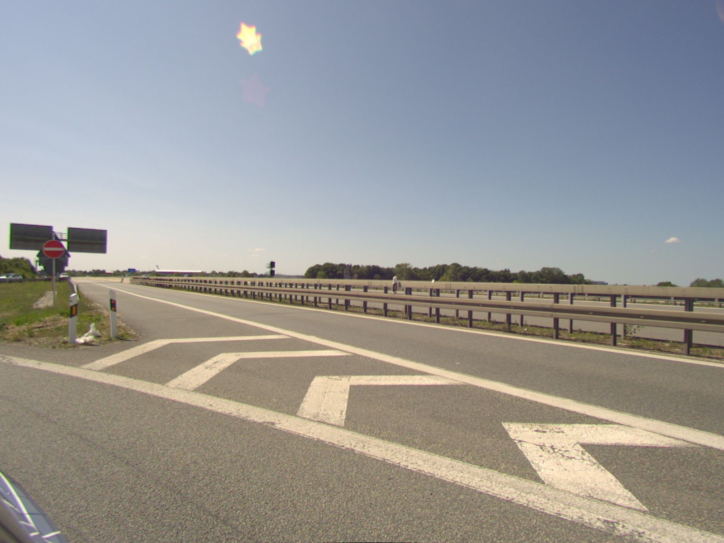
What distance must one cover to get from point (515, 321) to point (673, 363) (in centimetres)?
661

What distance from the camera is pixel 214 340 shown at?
32.1ft

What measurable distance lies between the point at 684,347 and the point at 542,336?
2760mm

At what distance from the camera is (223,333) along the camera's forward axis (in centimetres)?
1088

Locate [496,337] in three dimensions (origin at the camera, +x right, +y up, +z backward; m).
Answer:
(2.89, -1.39, -9.65)

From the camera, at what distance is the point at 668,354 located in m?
7.41

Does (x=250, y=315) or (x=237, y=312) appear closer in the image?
(x=250, y=315)

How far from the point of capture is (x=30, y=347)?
962 cm

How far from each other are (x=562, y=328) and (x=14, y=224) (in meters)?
90.8

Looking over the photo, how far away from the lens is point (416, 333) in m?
10.5

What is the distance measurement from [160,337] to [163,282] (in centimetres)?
4248

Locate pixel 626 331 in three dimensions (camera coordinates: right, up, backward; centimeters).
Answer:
(728, -161, -1228)

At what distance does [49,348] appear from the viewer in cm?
939

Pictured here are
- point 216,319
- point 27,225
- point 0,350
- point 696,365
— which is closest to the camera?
point 696,365

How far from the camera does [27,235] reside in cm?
7759

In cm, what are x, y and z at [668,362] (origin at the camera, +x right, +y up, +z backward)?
(477, -137, -691)

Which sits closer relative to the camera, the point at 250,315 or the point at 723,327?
the point at 723,327

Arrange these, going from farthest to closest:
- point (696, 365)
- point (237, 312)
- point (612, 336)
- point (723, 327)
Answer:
point (237, 312) > point (612, 336) > point (723, 327) > point (696, 365)

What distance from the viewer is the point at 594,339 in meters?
10.2

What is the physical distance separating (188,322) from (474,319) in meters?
8.86

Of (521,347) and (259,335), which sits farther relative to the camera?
(259,335)

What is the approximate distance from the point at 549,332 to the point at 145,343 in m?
9.54

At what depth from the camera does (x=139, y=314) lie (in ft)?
52.4
